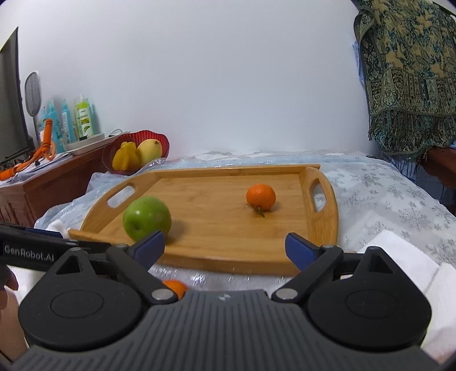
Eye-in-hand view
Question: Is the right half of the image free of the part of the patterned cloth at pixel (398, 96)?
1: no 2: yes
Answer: 1

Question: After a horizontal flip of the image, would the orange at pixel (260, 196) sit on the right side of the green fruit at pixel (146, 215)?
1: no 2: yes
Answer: 1

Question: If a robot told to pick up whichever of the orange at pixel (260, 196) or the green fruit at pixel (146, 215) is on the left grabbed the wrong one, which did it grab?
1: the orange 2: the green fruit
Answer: 1

